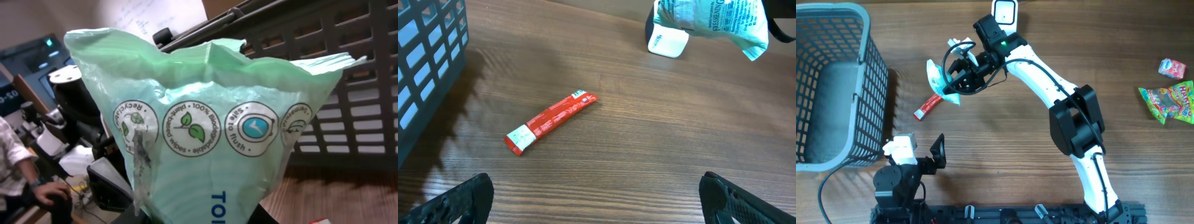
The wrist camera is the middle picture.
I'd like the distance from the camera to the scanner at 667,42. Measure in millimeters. 469 mm
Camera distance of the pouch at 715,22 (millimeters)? 123 mm
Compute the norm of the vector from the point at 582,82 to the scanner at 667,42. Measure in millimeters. 242 mm
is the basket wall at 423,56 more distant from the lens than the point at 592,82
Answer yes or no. No
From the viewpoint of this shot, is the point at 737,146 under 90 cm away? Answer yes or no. Yes
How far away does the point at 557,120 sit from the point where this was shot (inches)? 11.0 in
